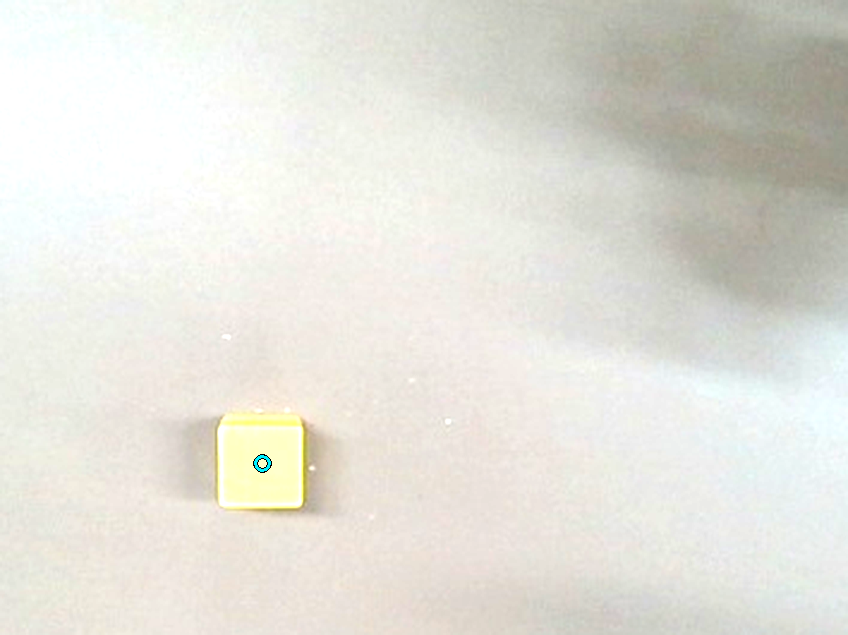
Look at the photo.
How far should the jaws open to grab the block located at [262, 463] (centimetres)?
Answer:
roughly 5.4cm
